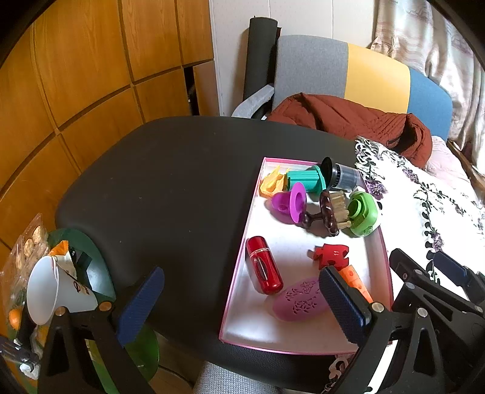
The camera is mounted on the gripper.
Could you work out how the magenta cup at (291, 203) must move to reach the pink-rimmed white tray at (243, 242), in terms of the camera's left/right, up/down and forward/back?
6.3 centimeters left, 4.8 centimeters down, 1.3 centimeters back
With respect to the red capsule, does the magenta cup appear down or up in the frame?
up
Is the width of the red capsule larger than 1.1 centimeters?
yes
